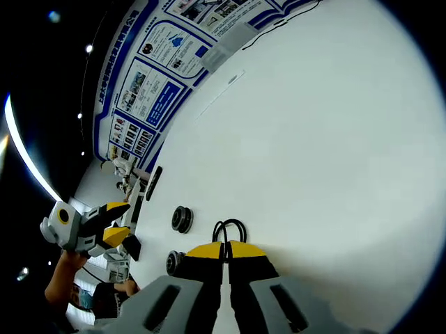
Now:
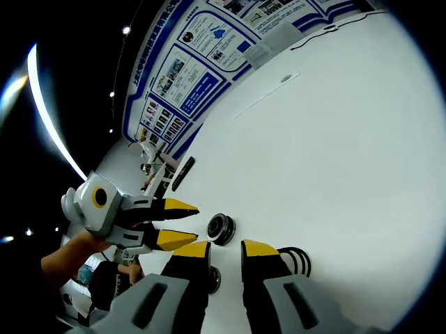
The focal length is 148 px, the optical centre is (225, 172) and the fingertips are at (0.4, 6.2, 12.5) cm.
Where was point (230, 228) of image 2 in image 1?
[188, 216]
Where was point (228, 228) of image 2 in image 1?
[186, 216]
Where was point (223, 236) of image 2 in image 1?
[183, 224]
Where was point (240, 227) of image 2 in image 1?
[196, 214]
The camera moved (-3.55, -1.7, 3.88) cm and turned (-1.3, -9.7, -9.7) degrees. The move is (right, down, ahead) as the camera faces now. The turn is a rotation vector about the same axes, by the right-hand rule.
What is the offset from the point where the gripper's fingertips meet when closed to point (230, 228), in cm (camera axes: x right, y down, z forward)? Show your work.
Same point in image 1: (188, 216)
Lens distortion: too large to triangulate
Depth by eye ≈ 17.8 cm
Right of the camera ≈ 0.6 cm
Down from the camera ≈ 7.1 cm
Offset = (right, down, depth) - fingertips = (0.6, 7.1, 17.8) - (0.4, 6.2, 12.5) = (0.2, 0.9, 5.3) cm
Is that point where the fingertips would close? no
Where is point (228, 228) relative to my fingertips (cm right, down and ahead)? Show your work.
Same point in image 1: (186, 216)
Lens distortion: too large to triangulate
Depth by eye ≈ 17.6 cm
Right of the camera ≈ 0.3 cm
Down from the camera ≈ 7.1 cm
Offset = (right, down, depth) - fingertips = (0.3, 7.1, 17.6) - (0.4, 6.2, 12.5) = (-0.1, 0.9, 5.1) cm
Is that point where the fingertips would close? no
